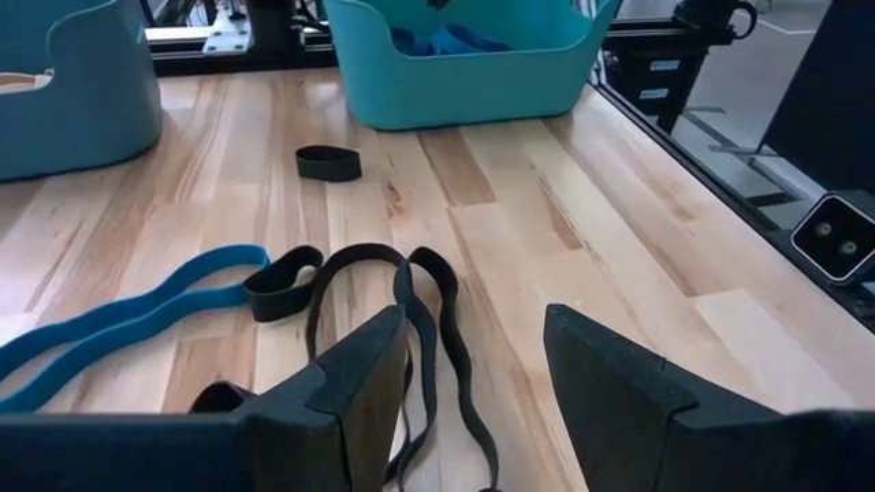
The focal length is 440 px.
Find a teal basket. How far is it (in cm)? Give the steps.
Location: (447, 89)
Edge pixels: (339, 64), (591, 64)
Apparent size = 591 - 339 = 252 px
True size ~ 22.9 cm
Distance = focal length * true size / apparent size = 440 * 22.9 / 252 = 40.0 cm
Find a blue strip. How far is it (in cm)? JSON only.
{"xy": [129, 320], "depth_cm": 25.2}
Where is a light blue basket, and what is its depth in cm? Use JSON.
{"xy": [77, 123], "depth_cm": 33.7}
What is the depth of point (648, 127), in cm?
45.7
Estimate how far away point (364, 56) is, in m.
0.37
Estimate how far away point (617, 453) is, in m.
0.07
